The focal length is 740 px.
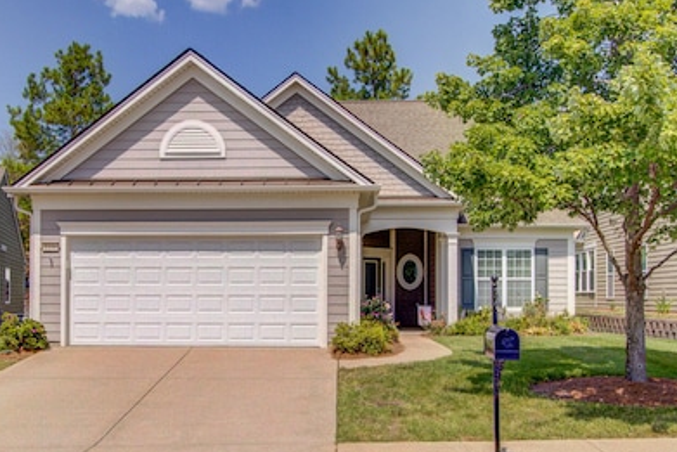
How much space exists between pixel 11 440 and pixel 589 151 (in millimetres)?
7595

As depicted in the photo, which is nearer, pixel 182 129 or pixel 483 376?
pixel 483 376

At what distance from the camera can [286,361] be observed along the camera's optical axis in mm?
13383

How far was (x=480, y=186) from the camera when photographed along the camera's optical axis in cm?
1023

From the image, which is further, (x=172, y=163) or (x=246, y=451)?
(x=172, y=163)

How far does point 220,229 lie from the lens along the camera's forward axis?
15.1m

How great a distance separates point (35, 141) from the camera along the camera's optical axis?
105 feet

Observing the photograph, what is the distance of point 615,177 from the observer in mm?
8844

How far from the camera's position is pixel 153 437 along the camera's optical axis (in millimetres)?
8650

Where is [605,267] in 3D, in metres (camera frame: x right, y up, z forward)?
(10.35, -1.65, 29.26)

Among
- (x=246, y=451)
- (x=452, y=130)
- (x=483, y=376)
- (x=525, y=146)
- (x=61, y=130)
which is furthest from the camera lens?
(x=61, y=130)

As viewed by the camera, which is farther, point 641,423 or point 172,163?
point 172,163

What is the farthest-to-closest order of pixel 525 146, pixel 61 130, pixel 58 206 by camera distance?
pixel 61 130 → pixel 58 206 → pixel 525 146

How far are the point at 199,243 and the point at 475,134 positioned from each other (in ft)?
22.2

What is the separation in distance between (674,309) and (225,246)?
17876 millimetres

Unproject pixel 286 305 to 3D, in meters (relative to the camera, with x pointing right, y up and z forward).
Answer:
(-1.08, -1.65, 15.08)

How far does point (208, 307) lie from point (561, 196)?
26.8 feet

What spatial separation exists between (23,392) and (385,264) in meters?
13.7

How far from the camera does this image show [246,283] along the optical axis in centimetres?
1508

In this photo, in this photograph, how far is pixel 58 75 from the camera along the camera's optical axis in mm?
32222

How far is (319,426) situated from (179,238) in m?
7.09

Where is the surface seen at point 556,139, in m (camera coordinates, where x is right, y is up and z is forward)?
(2.76, 1.08, 9.63)

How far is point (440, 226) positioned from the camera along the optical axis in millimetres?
20263
